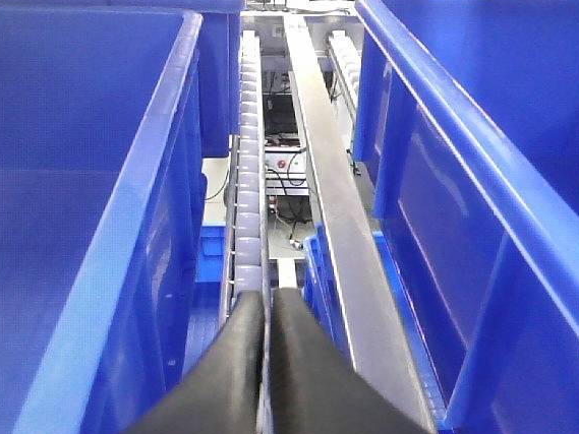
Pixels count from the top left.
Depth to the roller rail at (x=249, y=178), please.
52.4 cm or so.

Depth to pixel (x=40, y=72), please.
41.2 cm or so.

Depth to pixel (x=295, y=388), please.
7.9 cm or so.

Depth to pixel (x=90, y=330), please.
13.5 cm or so.

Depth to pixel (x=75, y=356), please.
12.8 cm or so.

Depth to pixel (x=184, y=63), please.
30.9 cm or so.

